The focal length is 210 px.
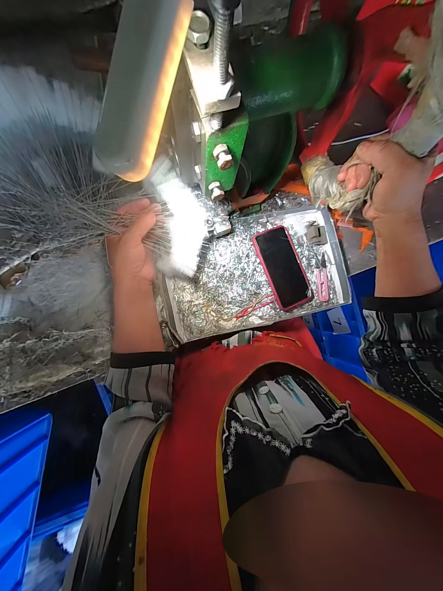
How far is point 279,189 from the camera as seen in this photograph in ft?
1.493

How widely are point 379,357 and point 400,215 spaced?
205 millimetres

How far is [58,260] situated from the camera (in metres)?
0.407

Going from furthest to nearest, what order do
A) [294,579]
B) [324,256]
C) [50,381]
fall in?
[324,256], [50,381], [294,579]

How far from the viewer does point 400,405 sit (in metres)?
0.220

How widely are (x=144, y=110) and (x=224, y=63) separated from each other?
0.232ft

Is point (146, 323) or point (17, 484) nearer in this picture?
point (146, 323)

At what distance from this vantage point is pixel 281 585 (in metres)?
0.126

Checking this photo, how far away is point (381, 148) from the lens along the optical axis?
210 mm

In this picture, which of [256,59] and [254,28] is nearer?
[256,59]

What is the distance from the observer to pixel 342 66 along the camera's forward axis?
210 millimetres

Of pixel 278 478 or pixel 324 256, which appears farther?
pixel 324 256

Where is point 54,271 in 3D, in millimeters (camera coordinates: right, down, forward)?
(-319, -46, 407)

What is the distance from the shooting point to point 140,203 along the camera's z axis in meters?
0.314

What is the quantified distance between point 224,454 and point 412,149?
1.074 ft

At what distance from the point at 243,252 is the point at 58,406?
72.7cm

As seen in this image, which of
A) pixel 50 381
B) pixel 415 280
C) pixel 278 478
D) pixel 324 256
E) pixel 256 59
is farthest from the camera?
pixel 324 256

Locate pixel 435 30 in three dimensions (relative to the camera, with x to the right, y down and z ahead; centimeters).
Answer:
(16.0, -19.7, 15.9)

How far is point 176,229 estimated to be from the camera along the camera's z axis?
1.096ft

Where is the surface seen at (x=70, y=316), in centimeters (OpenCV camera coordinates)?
(-28.3, 4.0, 40.1)

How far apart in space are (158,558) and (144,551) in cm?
1.0

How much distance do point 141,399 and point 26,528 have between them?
23.55 inches

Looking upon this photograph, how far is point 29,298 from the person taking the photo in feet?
1.305
